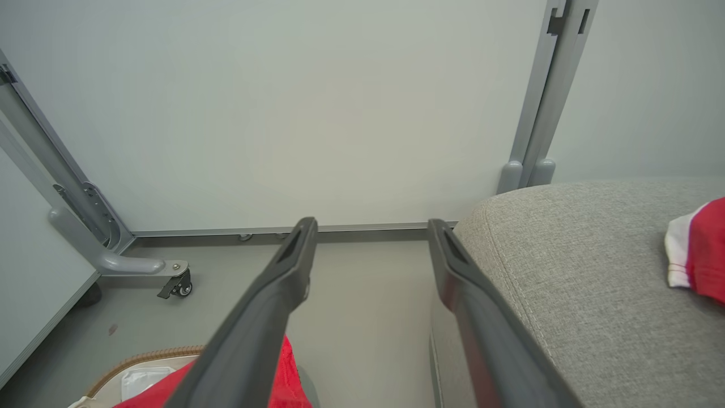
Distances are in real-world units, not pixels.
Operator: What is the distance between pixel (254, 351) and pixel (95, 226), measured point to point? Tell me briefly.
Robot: roughly 0.861m
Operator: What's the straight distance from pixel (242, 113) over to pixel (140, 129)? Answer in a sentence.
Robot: I get 0.224m.
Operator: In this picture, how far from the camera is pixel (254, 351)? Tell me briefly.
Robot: 0.063m or so.
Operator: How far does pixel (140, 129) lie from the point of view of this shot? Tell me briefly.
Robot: Roughly 0.542m.
